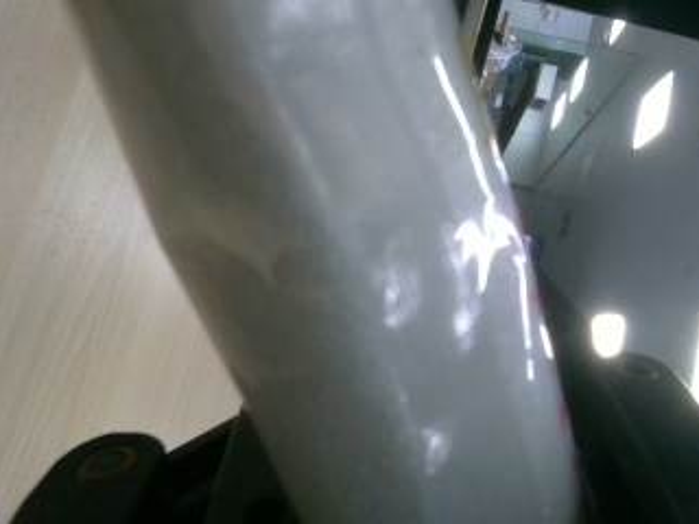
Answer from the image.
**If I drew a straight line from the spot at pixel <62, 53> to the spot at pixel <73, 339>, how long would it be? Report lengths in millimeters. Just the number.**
147

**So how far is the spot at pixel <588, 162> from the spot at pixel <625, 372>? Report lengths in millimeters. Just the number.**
4210

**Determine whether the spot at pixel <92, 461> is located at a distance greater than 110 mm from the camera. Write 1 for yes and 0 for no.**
0

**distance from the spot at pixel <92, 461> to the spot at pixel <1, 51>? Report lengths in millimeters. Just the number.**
191

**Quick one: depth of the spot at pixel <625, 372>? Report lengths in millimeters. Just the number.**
68

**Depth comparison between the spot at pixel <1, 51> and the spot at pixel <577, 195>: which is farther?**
spot at pixel <577, 195>

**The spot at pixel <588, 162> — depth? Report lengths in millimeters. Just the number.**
3723

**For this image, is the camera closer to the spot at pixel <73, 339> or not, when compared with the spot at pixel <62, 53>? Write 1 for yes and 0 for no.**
0

